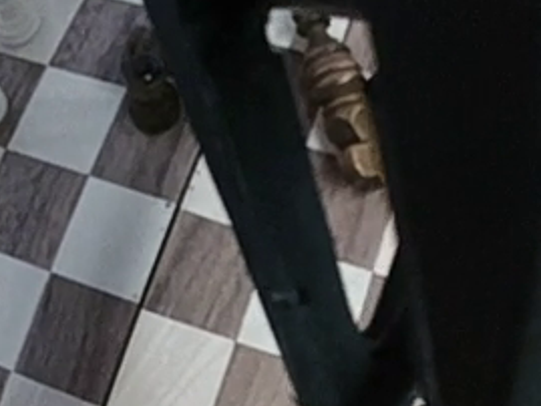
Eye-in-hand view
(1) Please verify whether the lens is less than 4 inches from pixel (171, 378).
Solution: No.
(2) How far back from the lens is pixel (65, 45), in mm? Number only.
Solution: 212
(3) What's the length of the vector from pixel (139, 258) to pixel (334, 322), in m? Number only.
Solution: 0.112
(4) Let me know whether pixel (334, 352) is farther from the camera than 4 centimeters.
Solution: Yes.
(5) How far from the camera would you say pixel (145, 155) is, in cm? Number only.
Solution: 20.0
